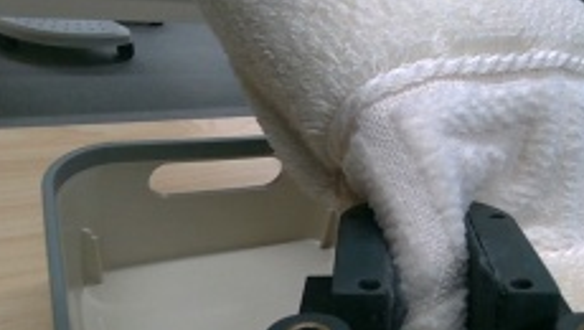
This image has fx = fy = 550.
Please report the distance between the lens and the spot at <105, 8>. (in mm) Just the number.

1420

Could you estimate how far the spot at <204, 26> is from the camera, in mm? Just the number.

2330

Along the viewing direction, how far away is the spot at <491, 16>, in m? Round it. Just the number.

0.11

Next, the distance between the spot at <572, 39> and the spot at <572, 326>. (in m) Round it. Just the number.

0.07

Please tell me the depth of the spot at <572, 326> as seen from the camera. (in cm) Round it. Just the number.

7

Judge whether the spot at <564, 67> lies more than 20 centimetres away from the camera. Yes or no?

No

